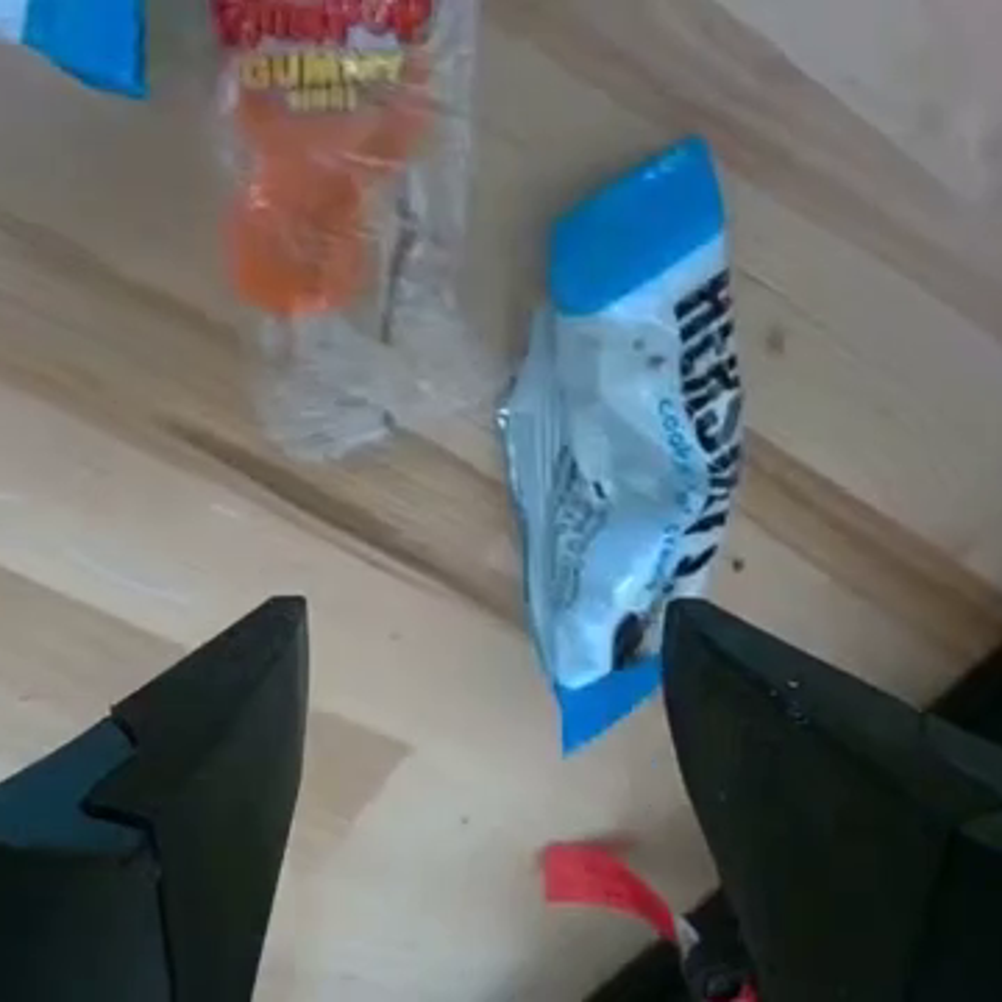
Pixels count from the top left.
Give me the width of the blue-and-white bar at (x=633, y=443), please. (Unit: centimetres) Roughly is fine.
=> about 3 centimetres
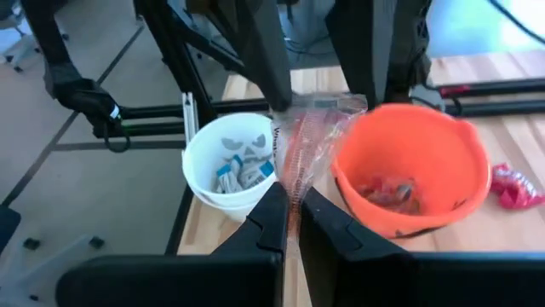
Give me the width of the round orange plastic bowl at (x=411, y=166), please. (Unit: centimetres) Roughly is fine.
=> about 17 centimetres
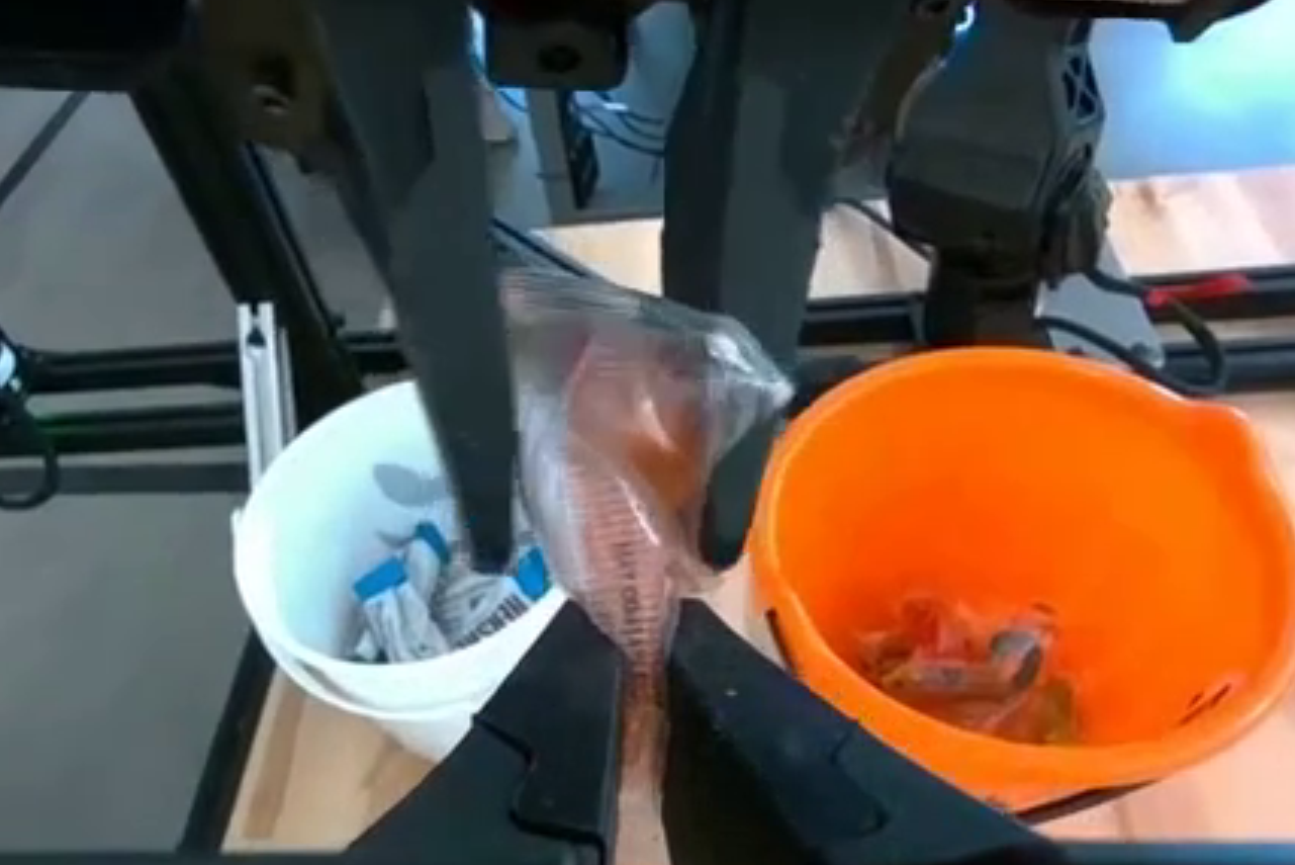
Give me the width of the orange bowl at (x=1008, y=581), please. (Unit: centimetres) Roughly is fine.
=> about 16 centimetres
